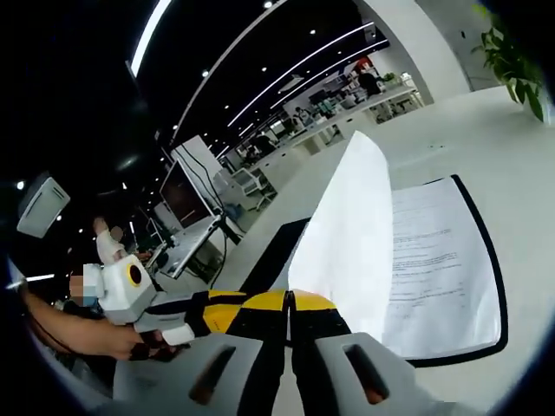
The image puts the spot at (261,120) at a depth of 5.28 m.
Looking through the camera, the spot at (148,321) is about 0.13 m away.
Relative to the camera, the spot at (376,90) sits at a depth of 3.13 m.
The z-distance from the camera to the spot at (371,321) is 0.15 m.
